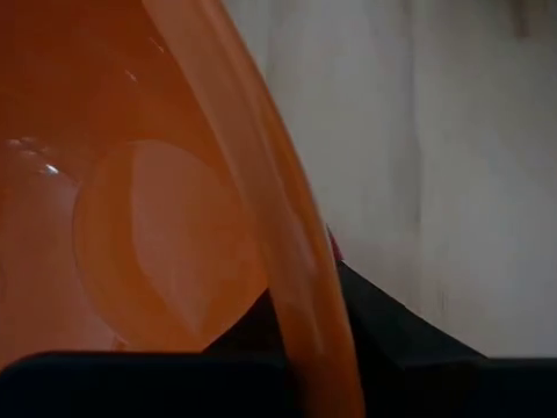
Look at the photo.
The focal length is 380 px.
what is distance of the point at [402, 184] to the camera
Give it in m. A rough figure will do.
0.28

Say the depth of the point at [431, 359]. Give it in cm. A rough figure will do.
6

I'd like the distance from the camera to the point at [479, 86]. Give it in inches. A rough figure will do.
11

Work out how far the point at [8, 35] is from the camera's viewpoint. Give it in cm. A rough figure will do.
14

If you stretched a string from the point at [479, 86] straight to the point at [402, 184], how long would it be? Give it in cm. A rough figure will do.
9

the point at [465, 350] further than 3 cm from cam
yes

